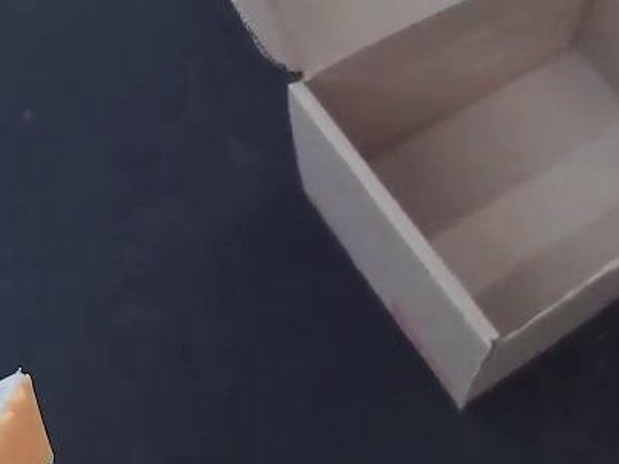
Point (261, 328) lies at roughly 14.7 inches from the camera.
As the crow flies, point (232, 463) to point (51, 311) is 4.5 inches.
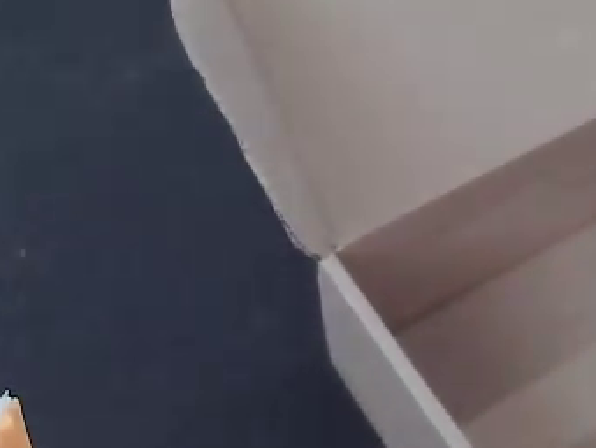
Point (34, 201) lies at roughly 18.5 inches from the camera.
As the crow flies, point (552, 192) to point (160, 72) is 8.9 inches.
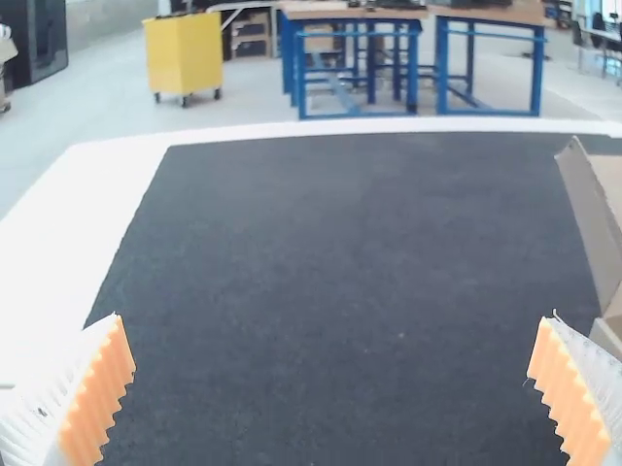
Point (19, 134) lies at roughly 166.6 inches from the camera.
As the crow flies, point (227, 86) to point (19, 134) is 89.6 inches.
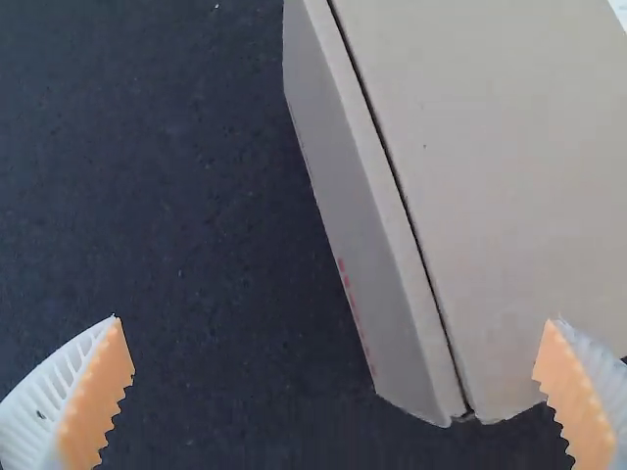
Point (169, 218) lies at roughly 8.0 inches from the camera.
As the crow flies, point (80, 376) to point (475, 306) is 3.5 inches.
